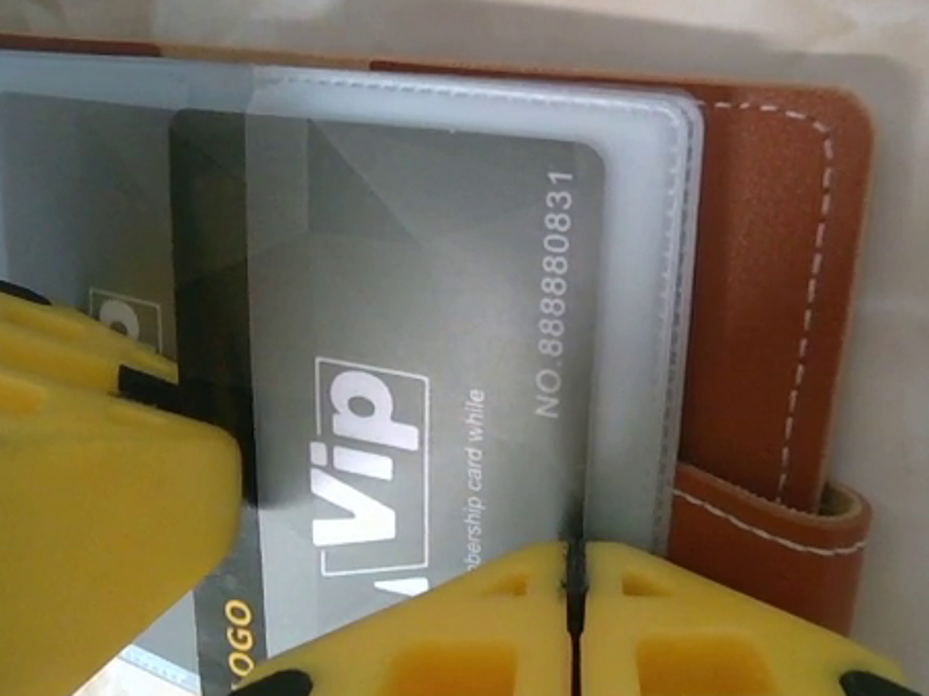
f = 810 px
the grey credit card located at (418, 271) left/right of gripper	left
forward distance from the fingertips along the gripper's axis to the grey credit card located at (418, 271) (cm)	1.1
